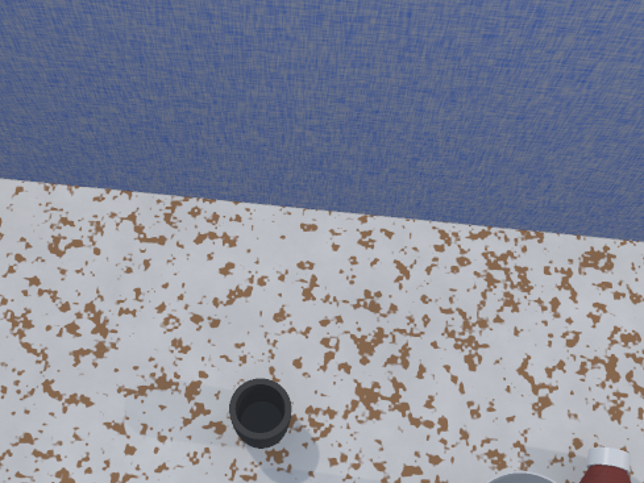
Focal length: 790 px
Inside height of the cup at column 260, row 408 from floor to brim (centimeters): 4 centimeters
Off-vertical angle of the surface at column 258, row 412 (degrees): 90 deg
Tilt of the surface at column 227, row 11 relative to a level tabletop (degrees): 90 deg
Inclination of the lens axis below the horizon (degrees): 63 deg
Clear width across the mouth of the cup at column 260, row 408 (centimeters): 4 centimeters
